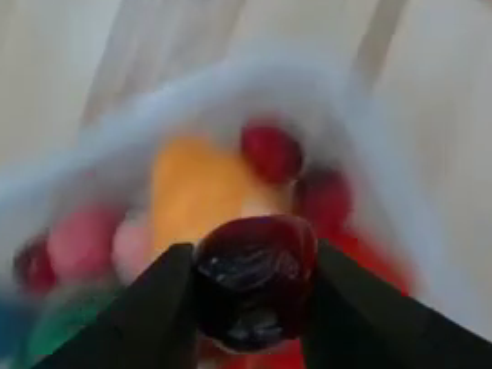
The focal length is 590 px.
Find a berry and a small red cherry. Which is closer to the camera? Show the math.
Berry: at (269, 148), depth ≈ 20.4 cm
Small red cherry: at (35, 277), depth ≈ 23.9 cm
Compare the depths: 20.4 < 23.9
Answer: berry
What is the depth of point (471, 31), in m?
0.20
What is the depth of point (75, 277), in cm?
21.9
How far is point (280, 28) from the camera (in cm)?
21.7
